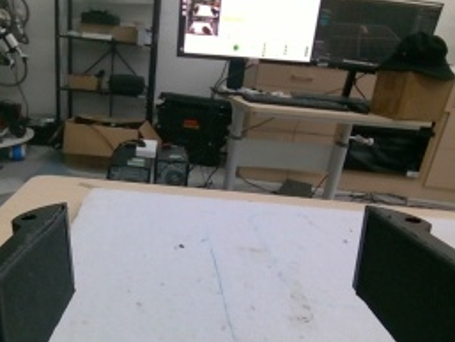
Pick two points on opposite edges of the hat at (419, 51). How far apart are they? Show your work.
Real size ≈ 15.1 cm
Opposite edges: (416, 71), (423, 33)
Size in the image = √((423 - 416)² + (71 - 33)²) = 39 px
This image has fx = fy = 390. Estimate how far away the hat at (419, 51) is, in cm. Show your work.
Distance from the camera = focal length · real size / size in the image = 390 · 15.1 / 39 = 151.0 cm
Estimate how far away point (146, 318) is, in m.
0.256
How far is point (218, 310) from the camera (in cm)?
27.0
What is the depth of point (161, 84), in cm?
305.9
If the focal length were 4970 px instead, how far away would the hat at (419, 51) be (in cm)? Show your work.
Distance from the camera = focal length · real size / size in the image = 4970 · 15.1 / 39 = 1924.3 cm
